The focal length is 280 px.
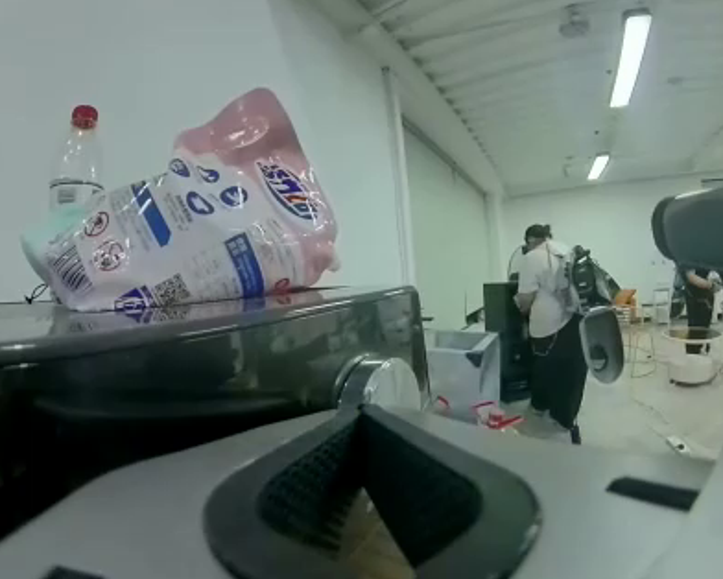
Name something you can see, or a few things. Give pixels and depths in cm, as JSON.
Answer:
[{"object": "detergent bag", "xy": [194, 231], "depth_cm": 15.7}]

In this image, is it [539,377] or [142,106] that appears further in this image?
[539,377]

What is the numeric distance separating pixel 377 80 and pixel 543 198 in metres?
4.302

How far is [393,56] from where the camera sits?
1611 mm

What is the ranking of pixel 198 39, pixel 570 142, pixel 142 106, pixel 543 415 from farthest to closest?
pixel 570 142, pixel 543 415, pixel 198 39, pixel 142 106

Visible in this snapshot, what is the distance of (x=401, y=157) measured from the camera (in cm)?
173.6

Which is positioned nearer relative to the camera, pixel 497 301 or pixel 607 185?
pixel 497 301

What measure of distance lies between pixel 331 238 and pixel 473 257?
384.6cm

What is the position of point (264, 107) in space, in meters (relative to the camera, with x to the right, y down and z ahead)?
(-0.089, -0.166, 0.215)

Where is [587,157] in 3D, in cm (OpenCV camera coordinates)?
(360.8, -201.0, 342.0)

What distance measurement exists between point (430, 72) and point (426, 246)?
1552mm

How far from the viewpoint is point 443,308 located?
276.5 cm

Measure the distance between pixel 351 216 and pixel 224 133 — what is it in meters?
1.170

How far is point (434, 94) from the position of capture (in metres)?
2.182

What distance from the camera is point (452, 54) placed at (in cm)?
170.8

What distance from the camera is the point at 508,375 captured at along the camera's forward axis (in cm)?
241.2

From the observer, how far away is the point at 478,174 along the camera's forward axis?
387.4 cm

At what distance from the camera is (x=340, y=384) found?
0.125 metres
